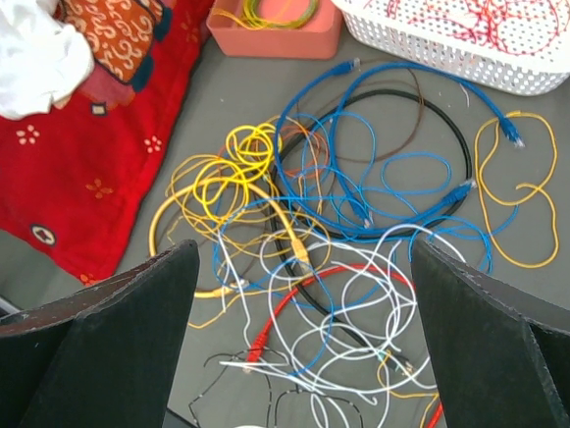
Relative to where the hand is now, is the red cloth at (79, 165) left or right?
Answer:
left
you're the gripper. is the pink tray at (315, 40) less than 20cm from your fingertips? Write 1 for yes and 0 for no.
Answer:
0
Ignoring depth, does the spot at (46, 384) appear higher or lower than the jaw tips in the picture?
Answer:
lower
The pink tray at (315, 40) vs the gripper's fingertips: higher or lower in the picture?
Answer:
higher
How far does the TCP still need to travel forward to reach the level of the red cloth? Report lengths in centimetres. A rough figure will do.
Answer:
26cm
